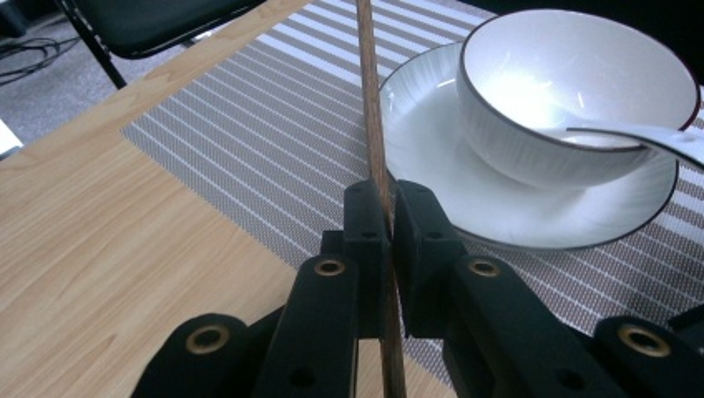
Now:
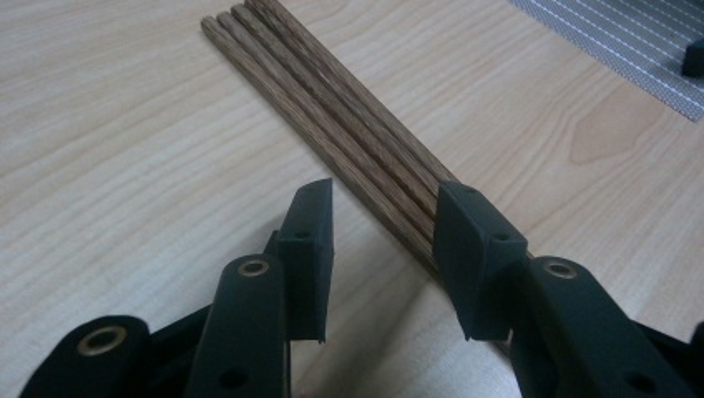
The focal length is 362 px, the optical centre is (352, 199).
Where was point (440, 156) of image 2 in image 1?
out of view
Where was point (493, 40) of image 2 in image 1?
out of view
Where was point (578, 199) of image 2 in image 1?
out of view
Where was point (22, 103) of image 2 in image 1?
out of view
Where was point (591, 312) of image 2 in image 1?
on the gripper
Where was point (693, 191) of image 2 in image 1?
out of view
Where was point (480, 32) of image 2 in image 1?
out of view
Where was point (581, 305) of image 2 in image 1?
on the gripper
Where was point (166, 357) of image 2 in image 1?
on the gripper
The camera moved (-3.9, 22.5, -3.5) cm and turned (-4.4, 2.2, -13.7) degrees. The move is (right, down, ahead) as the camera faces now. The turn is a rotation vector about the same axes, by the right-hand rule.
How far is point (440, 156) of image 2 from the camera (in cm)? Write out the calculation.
Same point in image 1: out of view, so can't triangulate
Depth by eye ~ 14.0 cm
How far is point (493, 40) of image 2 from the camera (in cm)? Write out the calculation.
Same point in image 1: out of view, so can't triangulate
Depth by eye ~ 18.0 cm
